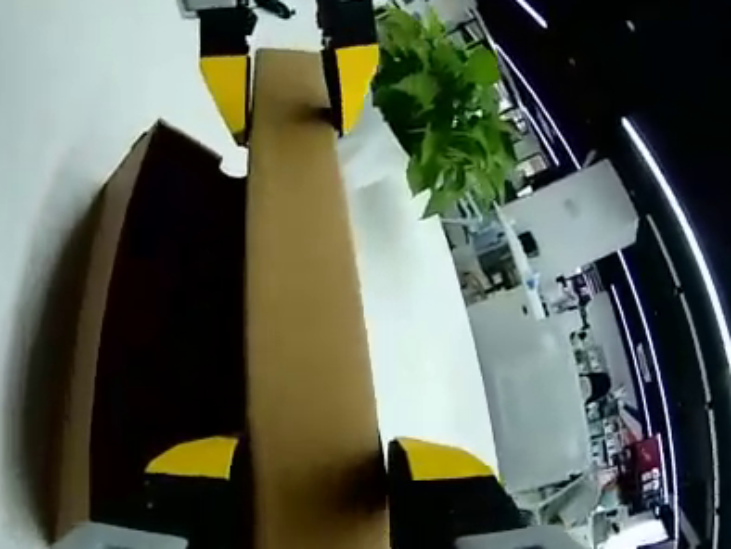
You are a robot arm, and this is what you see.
The point at (327, 370) has a depth from the camera of 4.5 inches.
The real-world distance between the point at (292, 518) and the point at (527, 336) is approximately 41.0 inches.
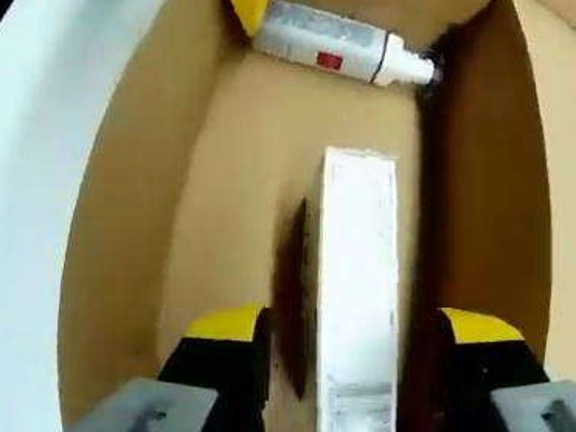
The point at (513, 134) has a depth from the camera of 4.7 inches.
The real-world distance between the point at (261, 143) and the point at (322, 94) is approximately 2.0 inches.
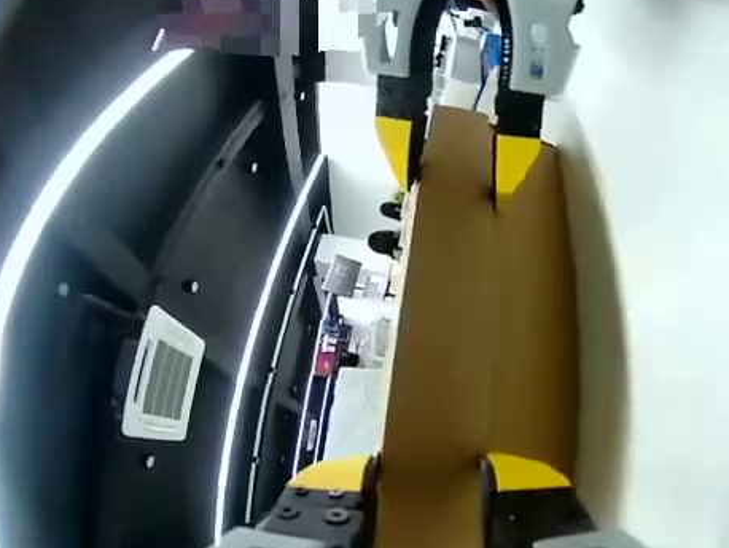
The point at (290, 547) has a depth from the camera of 2.2 inches.
The real-world distance between the point at (295, 461) and the point at (290, 547) is approximately 237.5 inches.
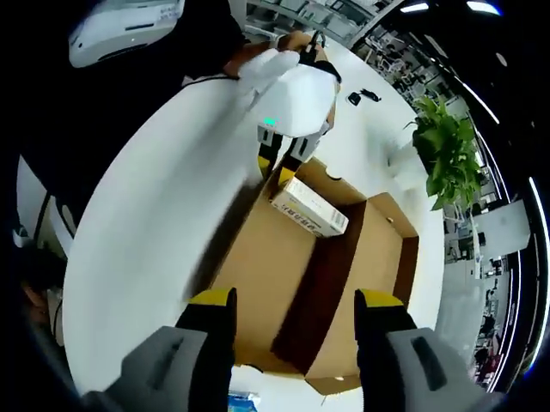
The point at (161, 178) has a depth from the camera of 9.4 inches.
The real-world distance between the point at (370, 202) and the point at (364, 157) is approximately 10.0 inches.
